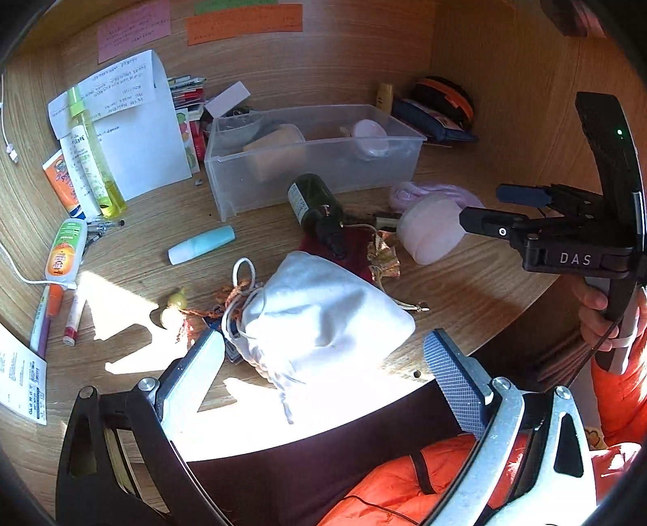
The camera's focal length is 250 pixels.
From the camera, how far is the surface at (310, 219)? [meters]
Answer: Looks like 0.219 m.
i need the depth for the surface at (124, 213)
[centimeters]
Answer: Close to 28.0 cm.
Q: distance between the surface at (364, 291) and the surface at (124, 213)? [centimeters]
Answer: 35.7 cm or so.
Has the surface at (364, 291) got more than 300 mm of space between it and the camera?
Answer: No
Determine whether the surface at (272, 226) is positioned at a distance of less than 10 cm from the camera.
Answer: No
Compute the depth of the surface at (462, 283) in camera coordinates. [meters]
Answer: 0.210 m.
